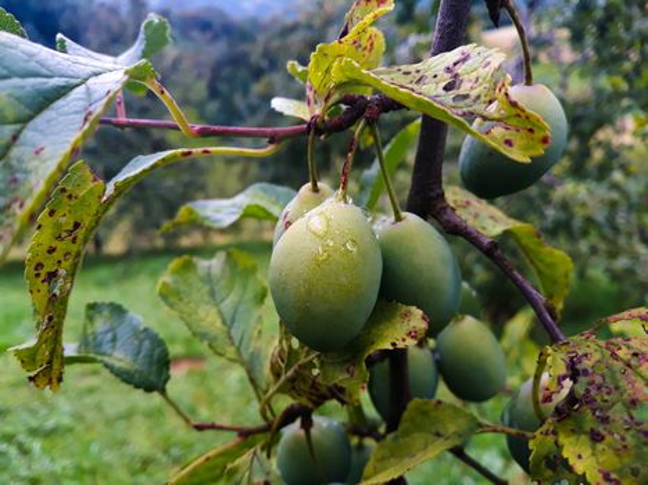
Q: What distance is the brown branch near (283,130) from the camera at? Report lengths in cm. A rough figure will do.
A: around 29 cm
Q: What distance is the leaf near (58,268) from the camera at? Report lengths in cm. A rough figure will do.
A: around 26 cm
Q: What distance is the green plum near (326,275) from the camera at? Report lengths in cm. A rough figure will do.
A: around 26 cm
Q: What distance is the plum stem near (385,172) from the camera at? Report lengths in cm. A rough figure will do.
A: around 28 cm
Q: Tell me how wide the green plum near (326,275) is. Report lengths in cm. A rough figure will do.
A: around 3 cm
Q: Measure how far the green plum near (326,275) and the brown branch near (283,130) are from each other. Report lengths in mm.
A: around 54 mm
